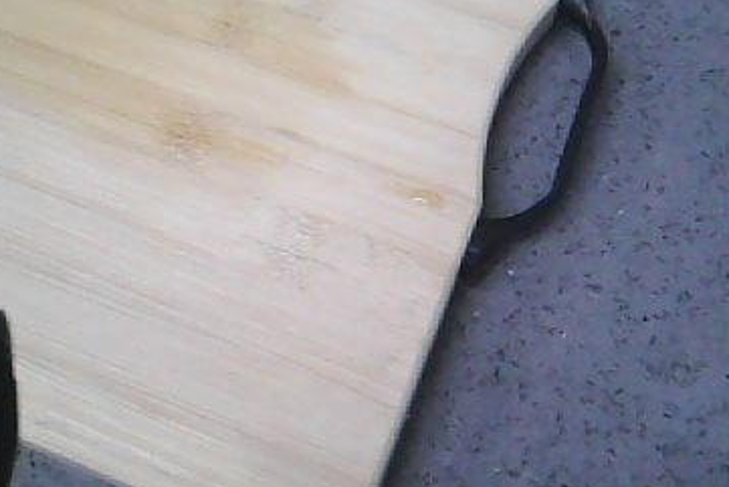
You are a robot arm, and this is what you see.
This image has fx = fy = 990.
[request] how far forward along the gripper's axis is the black handle at (495, 233) relative to the finger tips
Round it. Reply in plain English.
[reply] Along the tool axis, the black handle at (495, 233) sits beyond the tool tip by 14 centimetres.
[request] What is the lateral distance, with direction, from the gripper tips to the black handle at (495, 233)? Round it. Reply in plain English.
[reply] The left/right gap between the gripper fingers and the black handle at (495, 233) measures 3 centimetres to the right.
